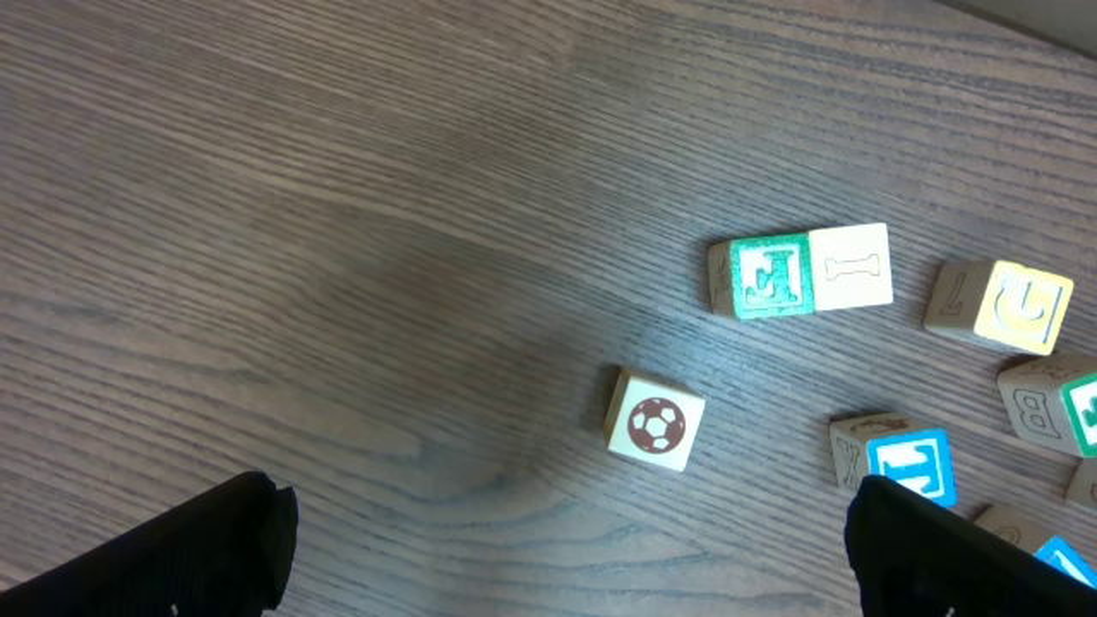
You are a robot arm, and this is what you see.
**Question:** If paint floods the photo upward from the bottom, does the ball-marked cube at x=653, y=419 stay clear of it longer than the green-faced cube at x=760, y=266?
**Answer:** no

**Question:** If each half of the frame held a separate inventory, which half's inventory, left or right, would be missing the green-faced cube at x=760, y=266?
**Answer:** left

